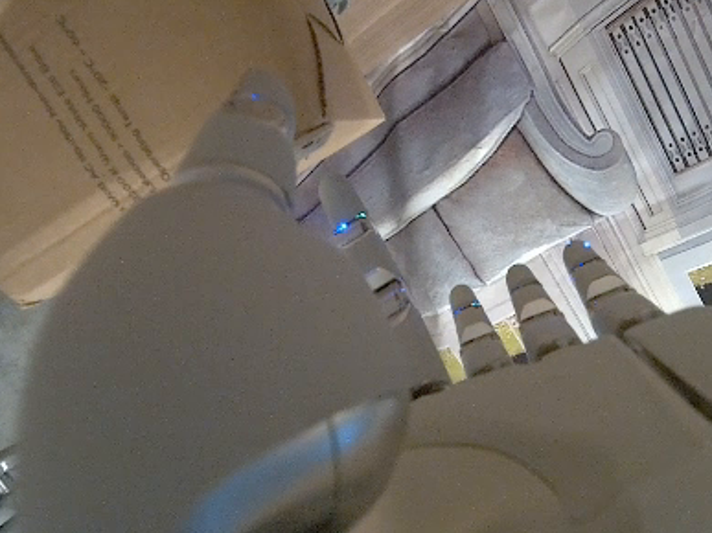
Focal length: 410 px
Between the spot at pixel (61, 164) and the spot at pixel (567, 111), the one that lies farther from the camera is the spot at pixel (567, 111).
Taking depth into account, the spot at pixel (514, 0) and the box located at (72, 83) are 47.9 cm apart.
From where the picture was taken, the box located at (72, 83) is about 17.6 cm away.
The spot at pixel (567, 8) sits 44.2 cm from the camera.
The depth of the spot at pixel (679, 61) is 40.0 cm.
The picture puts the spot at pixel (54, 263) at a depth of 20.3 cm.
